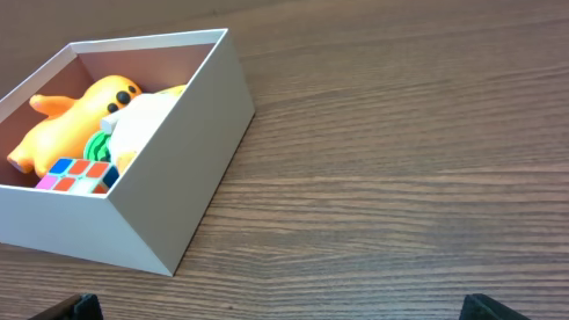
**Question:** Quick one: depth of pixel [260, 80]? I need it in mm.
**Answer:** 436

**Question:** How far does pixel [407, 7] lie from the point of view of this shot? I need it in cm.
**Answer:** 48.6

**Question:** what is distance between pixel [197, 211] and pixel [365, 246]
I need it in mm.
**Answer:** 131

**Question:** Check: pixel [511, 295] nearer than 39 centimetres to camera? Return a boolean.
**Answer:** true

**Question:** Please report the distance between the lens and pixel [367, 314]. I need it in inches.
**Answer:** 8.7

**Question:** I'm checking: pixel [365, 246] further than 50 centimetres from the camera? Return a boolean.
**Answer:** false

